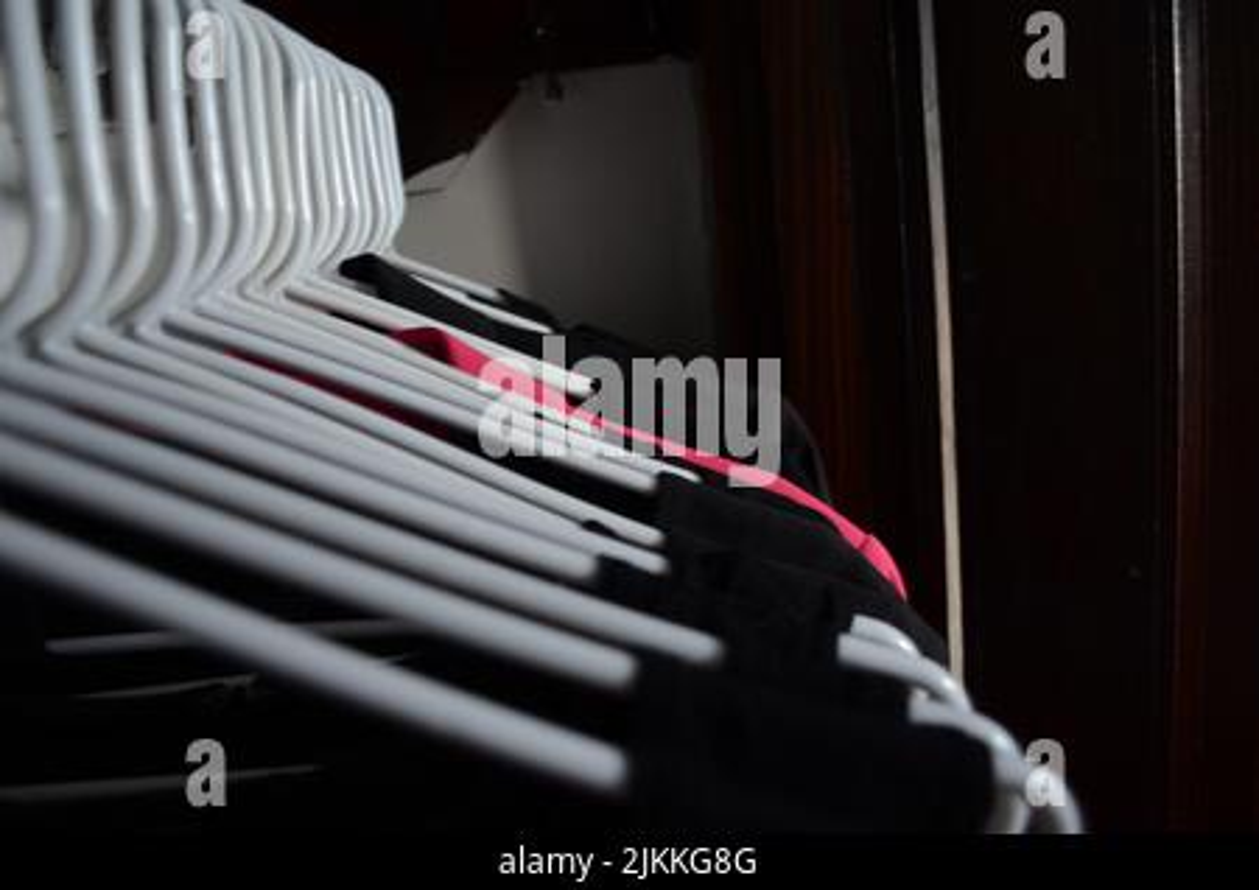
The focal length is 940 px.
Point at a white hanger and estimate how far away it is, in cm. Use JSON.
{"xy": [902, 670], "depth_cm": 27.0}
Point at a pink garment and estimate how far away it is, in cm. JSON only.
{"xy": [664, 446], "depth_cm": 43.6}
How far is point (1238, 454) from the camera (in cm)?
56.8
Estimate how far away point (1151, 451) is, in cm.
58.1
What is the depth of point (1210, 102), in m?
0.539
